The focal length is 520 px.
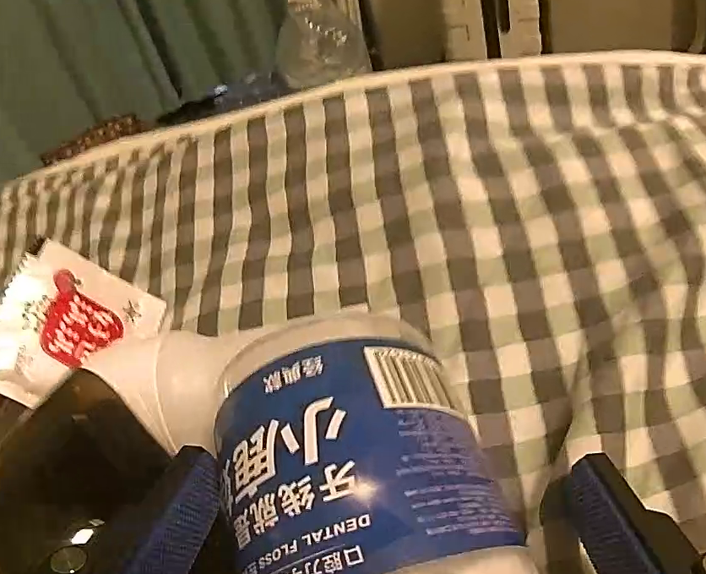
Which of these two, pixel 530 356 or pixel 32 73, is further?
pixel 32 73

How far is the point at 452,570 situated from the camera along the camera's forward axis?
7.2 centimetres

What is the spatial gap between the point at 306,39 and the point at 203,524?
132.0 centimetres

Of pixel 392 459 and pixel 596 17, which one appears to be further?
pixel 596 17

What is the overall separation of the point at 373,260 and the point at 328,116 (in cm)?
7.7

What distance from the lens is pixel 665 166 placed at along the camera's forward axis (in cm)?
15.8

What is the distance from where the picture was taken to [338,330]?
0.11 metres

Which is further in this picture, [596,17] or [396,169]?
[596,17]

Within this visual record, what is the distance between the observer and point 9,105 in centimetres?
113.2

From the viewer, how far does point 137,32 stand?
1.68 metres

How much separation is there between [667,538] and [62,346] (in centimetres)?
18.6

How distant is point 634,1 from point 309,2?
0.88m

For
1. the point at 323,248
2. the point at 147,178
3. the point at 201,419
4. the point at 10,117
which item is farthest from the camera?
the point at 10,117

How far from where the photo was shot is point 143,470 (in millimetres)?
104

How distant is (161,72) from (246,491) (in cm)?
206.9

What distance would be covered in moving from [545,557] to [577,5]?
4.757 ft

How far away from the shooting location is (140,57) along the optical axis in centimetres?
176.4

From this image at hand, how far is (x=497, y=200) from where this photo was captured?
16.7 centimetres

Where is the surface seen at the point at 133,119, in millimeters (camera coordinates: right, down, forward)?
(-760, -577, 1621)

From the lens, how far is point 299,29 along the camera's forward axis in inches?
48.09

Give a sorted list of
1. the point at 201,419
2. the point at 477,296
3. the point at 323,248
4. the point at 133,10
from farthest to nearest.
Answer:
the point at 133,10 > the point at 323,248 > the point at 477,296 > the point at 201,419

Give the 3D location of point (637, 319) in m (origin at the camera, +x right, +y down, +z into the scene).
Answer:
(0.082, 0.009, 0.134)

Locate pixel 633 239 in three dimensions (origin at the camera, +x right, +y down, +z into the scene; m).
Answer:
(0.089, -0.016, 0.149)
